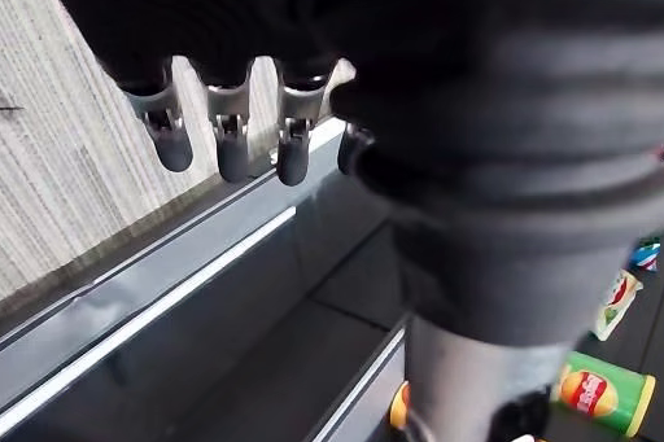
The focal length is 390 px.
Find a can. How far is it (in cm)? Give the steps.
Position in the image: (612, 394)
Opposite edges: (592, 417), (615, 366)
Span in the image = sqrt((615 - 592)^2 + (417 - 366)^2) = 56 px
True span: about 5.3 cm
Depth = focal length * true span / span in the image = 390 * 5.3 / 56 = 36.9 cm
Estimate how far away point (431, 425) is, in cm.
9.2
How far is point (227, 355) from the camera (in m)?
0.71
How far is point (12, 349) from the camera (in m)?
0.48
